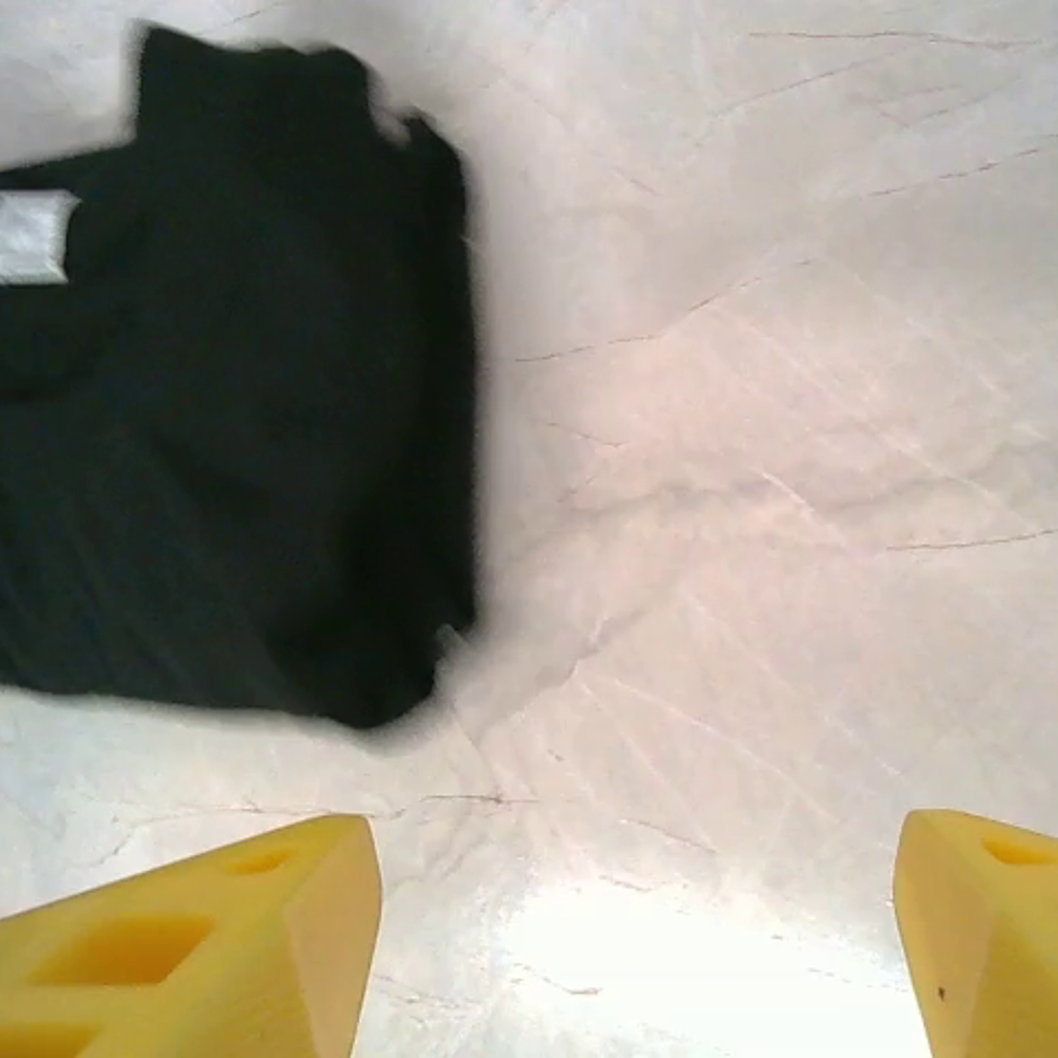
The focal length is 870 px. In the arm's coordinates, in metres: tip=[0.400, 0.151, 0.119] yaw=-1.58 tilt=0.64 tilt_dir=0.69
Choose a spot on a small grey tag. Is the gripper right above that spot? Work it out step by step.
Small grey tag: at (25, 252)
Going straight down, the gripper lands at: (844, 697)
Gap right in the image: about -0.225 m
Gap up in the image: about 0.121 m
Image right, in the arm's axes = (cos(yaw), sin(yaw)) = (cos(-1.58), sin(-1.58)) = (-0.009, -1.000)
Image up, in the arm's axes = (-sin(yaw), cos(yaw)) = (1.000, -0.009)
Move = gap right * image right + gap up * image up = -0.225 * (-0.009, -1.000) + 0.121 * (1.000, -0.009) = (0.123, 0.224) m
New position = tip + move = (0.400, 0.151) + (0.123, 0.224) = (0.523, 0.375) m
Length of the move = sqrt(0.123^2 + 0.224^2) = 0.256 m
Lined up (within 0.02 m)? 0.256 >= 0.02, so no
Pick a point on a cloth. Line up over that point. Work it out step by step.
Cloth: at (201, 446)
Going straight down, the gripper lands at: (844, 697)
Gap right in the image: about -0.141 m
Gap up in the image: about 0.059 m
Image right, in the arm's axes = (cos(yaw), sin(yaw)) = (cos(-1.58), sin(-1.58)) = (-0.009, -1.000)
Image up, in the arm's axes = (-sin(yaw), cos(yaw)) = (1.000, -0.009)
Move = gap right * image right + gap up * image up = -0.141 * (-0.009, -1.000) + 0.059 * (1.000, -0.009) = (0.060, 0.140) m
New position = tip + move = (0.400, 0.151) + (0.060, 0.140) = (0.460, 0.291) m
Length of the move = sqrt(0.060^2 + 0.140^2) = 0.152 m
Lined up before the move (within 0.02 m)? 0.152 >= 0.02, so no
